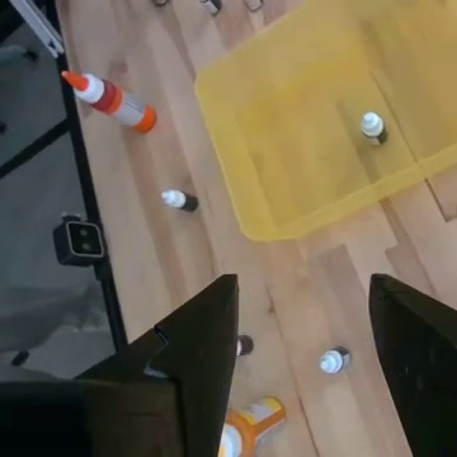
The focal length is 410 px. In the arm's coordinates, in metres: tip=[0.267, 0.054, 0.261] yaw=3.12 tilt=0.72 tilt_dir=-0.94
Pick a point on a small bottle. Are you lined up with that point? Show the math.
Small bottle: pixel (95, 90)
Where the gripper would land, going straight down: (436, 304)
Gap right in the image ≈ -0.307 m
Gap up in the image ≈ 0.217 m
Image right, in the arm's axes = (cos(yaw), sin(yaw)) = (cos(3.12), sin(3.12)) = (-1.000, 0.022)
Image up, in the arm's axes = (-sin(yaw), cos(yaw)) = (-0.022, -1.000)
Move = gap right × image right + gap up × image up = -0.307 × (-1.000, 0.022) + 0.217 × (-0.022, -1.000) = (0.302, -0.224) m
Goal = tip + move = (0.267, 0.054) + (0.302, -0.224) = (0.569, -0.170) m
Length of the move = √(0.302² + (-0.224)²) = 0.376 m
Lined up (within 0.02 m)? 0.376 ≥ 0.02, so no
